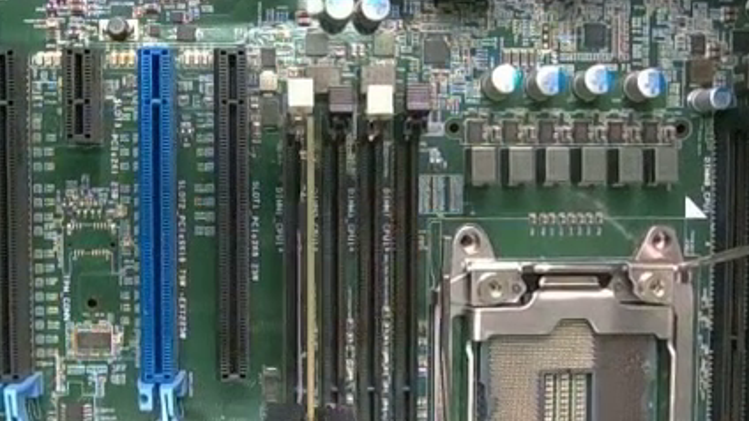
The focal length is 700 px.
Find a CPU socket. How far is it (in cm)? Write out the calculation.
Pixel: (571, 377)
Edges: (450, 385), (694, 380)
Apparent size = sqrt((694 - 450)^2 + (385 - 380)^2) = 244 px
Actual size ≈ 7.2 cm
Distance = focal length * actual size / apparent size = 700 * 7.2 / 244 = 20.7 cm
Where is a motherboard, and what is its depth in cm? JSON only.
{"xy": [147, 174], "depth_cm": 18.8}
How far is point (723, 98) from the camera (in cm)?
19.1
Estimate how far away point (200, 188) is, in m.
0.196
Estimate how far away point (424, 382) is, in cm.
19.8
